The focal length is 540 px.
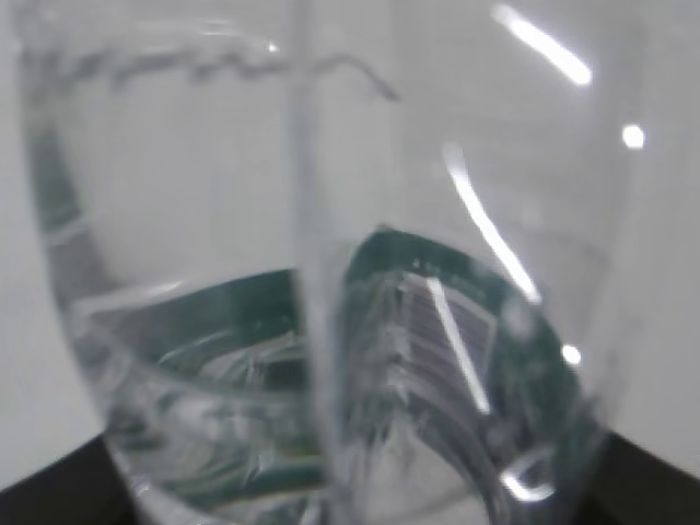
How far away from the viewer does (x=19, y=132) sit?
0.959ft

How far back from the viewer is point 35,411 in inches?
11.78

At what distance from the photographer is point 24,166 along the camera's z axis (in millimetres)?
296

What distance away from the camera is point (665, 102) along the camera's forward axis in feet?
1.11

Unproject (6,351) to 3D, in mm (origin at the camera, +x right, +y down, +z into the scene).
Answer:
(-182, 57, 284)

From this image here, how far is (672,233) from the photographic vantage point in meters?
0.32

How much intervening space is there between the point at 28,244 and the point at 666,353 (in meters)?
0.36

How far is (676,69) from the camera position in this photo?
0.34 m

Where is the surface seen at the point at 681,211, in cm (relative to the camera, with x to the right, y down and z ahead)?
(19.2, -1.8, 31.6)

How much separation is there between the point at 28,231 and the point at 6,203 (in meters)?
0.02

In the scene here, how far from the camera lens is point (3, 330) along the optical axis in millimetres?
283

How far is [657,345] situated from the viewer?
0.31 metres
